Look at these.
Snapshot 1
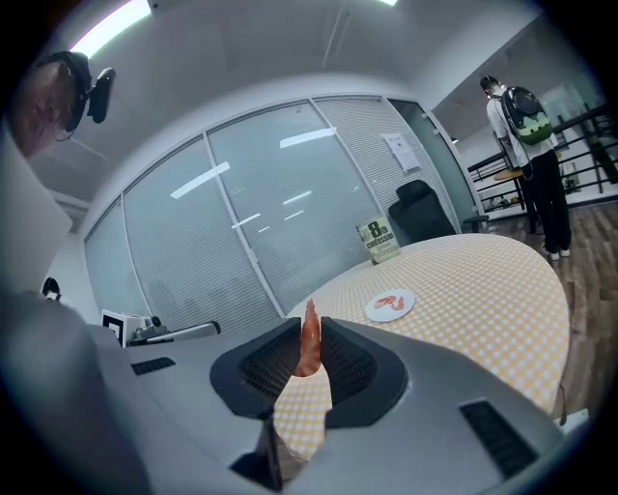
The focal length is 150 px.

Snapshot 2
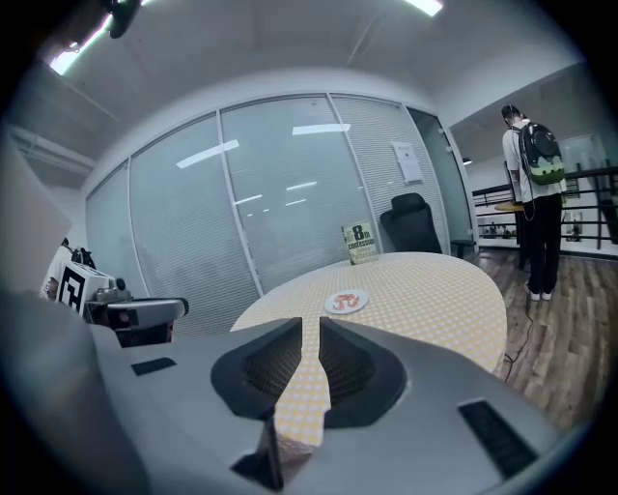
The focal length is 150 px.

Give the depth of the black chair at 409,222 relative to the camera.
1127 mm
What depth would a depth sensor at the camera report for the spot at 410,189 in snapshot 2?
1297 mm
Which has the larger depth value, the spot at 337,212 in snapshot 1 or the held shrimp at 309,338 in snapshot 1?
the spot at 337,212 in snapshot 1
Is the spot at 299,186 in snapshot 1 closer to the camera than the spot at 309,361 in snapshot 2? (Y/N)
N
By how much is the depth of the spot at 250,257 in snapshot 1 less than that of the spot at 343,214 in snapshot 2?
192 mm
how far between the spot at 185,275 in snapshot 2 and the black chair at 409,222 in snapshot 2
1951 mm
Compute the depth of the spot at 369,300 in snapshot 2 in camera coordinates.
450 mm
